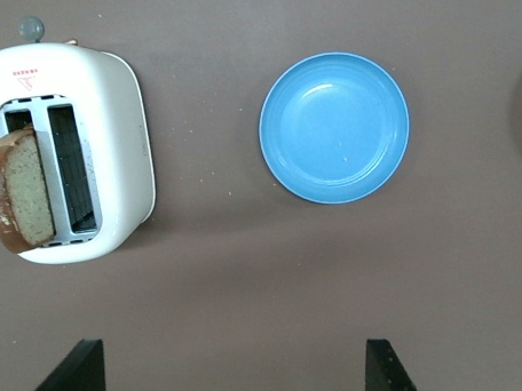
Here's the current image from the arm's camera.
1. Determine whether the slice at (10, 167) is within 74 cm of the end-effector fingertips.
yes
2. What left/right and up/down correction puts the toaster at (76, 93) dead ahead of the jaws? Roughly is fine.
left 17 cm, up 12 cm
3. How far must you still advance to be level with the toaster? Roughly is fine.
about 28 cm
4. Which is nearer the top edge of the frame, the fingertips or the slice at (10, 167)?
the slice at (10, 167)
